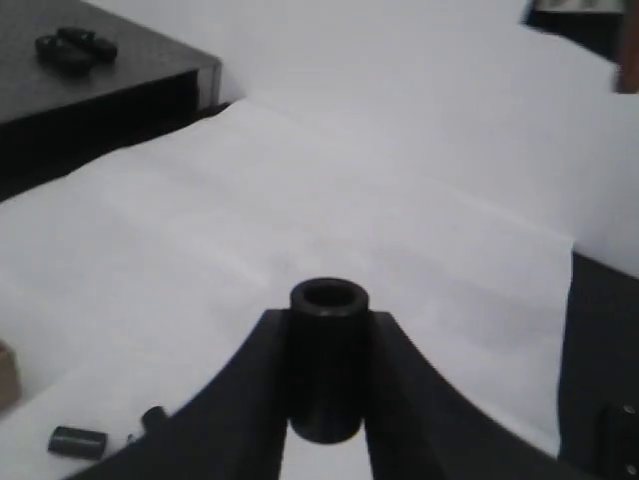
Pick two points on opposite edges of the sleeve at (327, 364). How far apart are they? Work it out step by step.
Actual span ≈ 3.6 cm
Endpoints: (327, 278), (327, 443)
Apparent span = 443 − 278 = 165 px
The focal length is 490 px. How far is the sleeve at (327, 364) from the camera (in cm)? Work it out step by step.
Distance = focal length × actual span ÷ apparent span = 490 × 3.6 ÷ 165 = 10.7 cm
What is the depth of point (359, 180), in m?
0.686
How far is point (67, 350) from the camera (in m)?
0.411
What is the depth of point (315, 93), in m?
0.738
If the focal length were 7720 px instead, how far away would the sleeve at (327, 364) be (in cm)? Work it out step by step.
Distance = focal length × actual span ÷ apparent span = 7720 × 3.6 ÷ 165 = 168.4 cm
